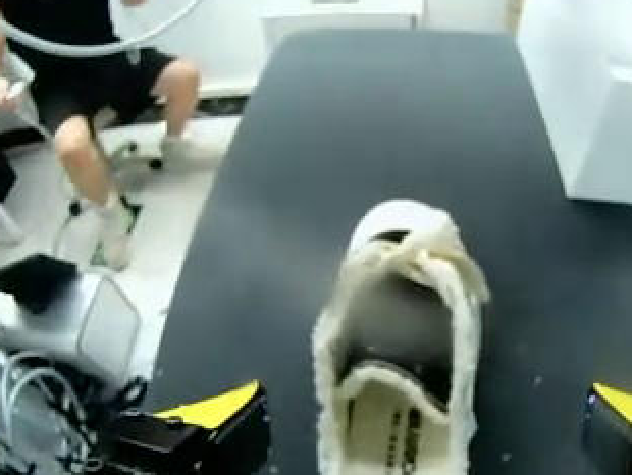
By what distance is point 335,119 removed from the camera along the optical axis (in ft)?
1.614

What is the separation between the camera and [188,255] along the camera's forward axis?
1.271 feet

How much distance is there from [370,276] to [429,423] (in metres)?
0.095

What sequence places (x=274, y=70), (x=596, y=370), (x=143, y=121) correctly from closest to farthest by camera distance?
(x=596, y=370) → (x=274, y=70) → (x=143, y=121)

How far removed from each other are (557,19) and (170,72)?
1.211 metres

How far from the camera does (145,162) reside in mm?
1760

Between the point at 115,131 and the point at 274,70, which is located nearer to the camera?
the point at 274,70

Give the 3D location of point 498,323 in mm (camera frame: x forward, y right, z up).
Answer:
(300, 135, -65)

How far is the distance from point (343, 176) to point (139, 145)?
1675mm

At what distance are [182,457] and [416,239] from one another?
0.683ft

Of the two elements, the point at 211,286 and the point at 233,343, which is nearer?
the point at 233,343

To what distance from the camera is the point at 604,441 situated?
2.89 inches

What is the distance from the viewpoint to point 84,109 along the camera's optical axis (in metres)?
1.200

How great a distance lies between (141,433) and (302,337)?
0.239 meters

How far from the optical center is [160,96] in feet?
4.425

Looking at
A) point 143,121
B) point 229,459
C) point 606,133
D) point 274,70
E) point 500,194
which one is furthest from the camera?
point 143,121

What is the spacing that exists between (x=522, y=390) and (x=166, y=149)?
1.640 metres

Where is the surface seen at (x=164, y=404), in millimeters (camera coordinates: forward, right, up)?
(296, -121, -121)

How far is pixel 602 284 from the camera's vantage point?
0.995 ft

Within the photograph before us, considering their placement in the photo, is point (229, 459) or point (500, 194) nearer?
point (229, 459)

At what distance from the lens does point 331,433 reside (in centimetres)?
21.3

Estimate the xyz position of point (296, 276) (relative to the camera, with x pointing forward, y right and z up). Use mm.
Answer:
(355, -16, -31)

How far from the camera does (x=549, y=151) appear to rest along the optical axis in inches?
16.40
